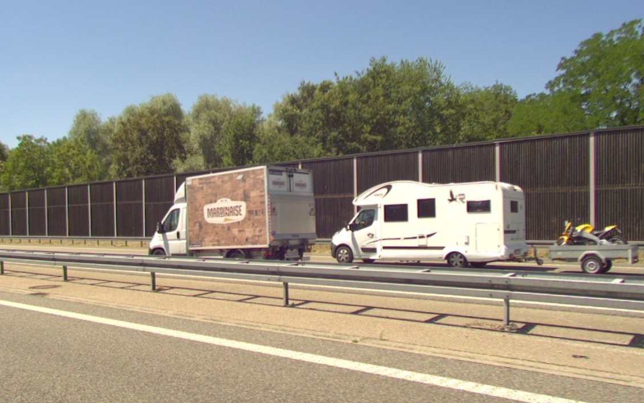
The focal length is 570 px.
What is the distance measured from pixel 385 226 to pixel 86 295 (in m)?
7.21

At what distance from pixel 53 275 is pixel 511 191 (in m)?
14.5

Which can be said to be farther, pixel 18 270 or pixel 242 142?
pixel 242 142

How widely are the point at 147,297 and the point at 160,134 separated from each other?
36.5 meters

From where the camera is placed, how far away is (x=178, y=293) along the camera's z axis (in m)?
12.5

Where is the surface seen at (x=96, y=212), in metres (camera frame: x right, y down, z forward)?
(-19.88, 0.94, 48.36)

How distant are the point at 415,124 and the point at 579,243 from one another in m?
32.3

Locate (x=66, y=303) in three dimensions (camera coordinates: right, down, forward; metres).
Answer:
(-5.27, 2.03, 11.16)

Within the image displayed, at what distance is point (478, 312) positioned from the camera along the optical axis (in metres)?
9.62

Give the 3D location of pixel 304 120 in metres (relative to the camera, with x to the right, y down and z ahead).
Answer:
(-1.52, -6.42, 47.03)

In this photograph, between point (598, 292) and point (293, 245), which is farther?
point (293, 245)

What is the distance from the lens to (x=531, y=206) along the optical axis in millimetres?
17558

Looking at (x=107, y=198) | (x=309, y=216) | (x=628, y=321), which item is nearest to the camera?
(x=628, y=321)

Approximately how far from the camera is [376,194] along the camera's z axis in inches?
540

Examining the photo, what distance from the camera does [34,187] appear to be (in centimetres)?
5777

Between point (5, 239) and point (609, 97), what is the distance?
52575mm

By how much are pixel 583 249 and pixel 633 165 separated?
414 inches

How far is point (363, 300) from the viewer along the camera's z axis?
11.0 metres

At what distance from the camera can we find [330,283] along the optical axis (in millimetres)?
9468

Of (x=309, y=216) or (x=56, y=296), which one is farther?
(x=309, y=216)

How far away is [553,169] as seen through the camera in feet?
88.4

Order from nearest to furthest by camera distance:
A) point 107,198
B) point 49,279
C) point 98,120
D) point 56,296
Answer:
1. point 56,296
2. point 49,279
3. point 107,198
4. point 98,120

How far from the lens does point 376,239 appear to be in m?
13.6
